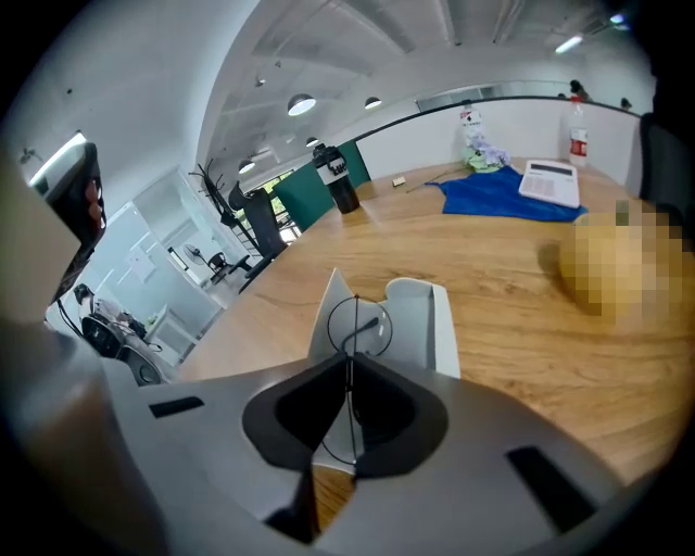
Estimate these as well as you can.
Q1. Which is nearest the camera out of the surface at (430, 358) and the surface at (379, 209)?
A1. surface at (430, 358)

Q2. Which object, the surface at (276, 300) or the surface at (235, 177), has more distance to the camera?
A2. surface at (235, 177)

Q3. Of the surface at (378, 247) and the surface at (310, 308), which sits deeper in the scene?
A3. surface at (378, 247)

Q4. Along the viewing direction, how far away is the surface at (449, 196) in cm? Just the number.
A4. 30.4

